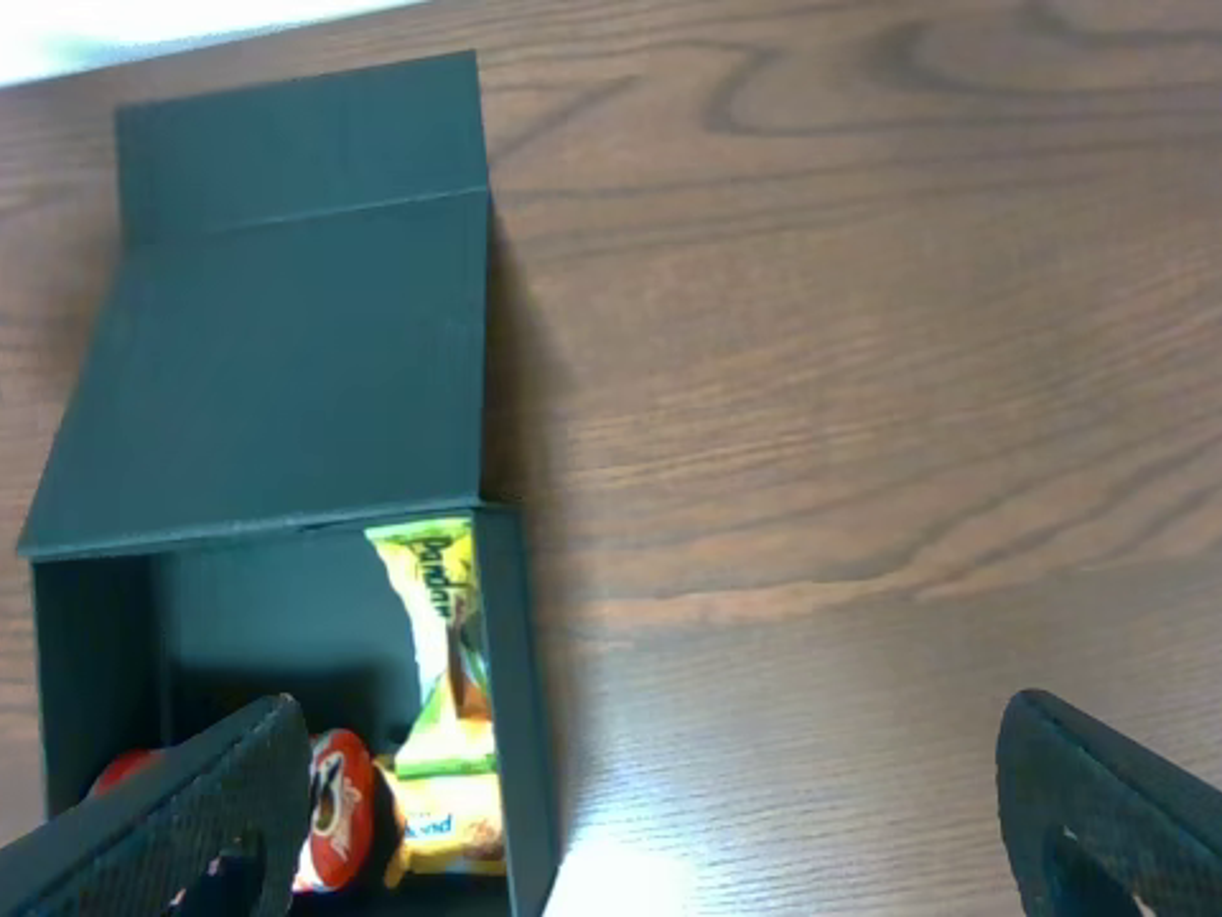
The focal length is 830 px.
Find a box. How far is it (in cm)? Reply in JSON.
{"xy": [268, 431], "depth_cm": 36.3}
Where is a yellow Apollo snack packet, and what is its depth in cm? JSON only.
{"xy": [449, 806], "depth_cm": 37.5}
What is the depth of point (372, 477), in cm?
34.4
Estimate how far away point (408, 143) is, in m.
0.434
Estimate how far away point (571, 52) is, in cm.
43.3
